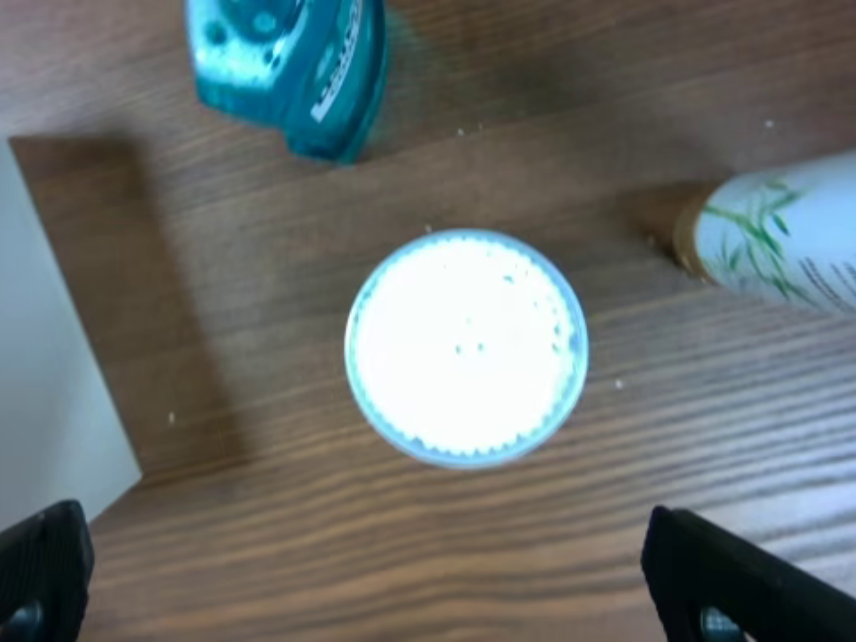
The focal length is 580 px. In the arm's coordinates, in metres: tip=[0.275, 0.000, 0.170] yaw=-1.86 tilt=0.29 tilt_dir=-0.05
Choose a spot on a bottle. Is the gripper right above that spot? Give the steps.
Bottle: pixel (289, 54)
Spot straight below the gripper: (404, 379)
Error right in the image: about -0.027 m
Error up in the image: about 0.090 m
Image right, in the arm's axes = (cos(yaw), sin(yaw)) = (cos(-1.86), sin(-1.86)) = (-0.285, -0.958)
Image up, in the arm's axes = (-sin(yaw), cos(yaw)) = (0.958, -0.285)
Move = error right * image right + error up * image up = -0.027 * (-0.285, -0.958) + 0.090 * (0.958, -0.285) = (0.094, 0.000) m
Goal = tip + move = (0.275, 0.000) + (0.094, 0.000) = (0.369, 0.000) m
Length of the move = sqrt(0.094^2 + 0.000^2) = 0.094 m
Lined up (within 0.02 m)? 0.094 >= 0.02, so no
